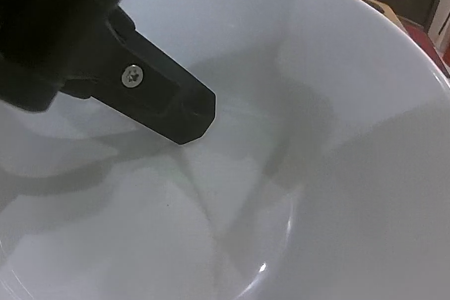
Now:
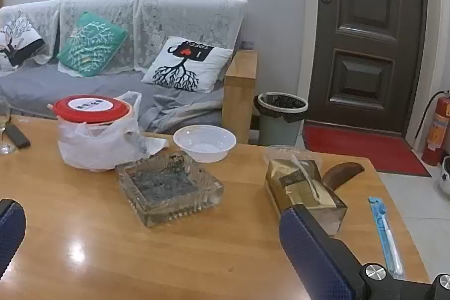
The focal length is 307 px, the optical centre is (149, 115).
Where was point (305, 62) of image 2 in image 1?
out of view
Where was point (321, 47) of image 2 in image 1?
out of view
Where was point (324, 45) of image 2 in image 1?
out of view
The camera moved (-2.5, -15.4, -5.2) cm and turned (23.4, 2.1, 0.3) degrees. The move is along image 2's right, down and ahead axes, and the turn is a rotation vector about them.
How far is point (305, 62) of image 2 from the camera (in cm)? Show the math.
In image 1: out of view, so can't triangulate
Depth by eye ≈ 168.3 cm
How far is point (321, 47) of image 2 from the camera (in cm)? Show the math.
In image 1: out of view, so can't triangulate
Depth by eye ≈ 178.9 cm
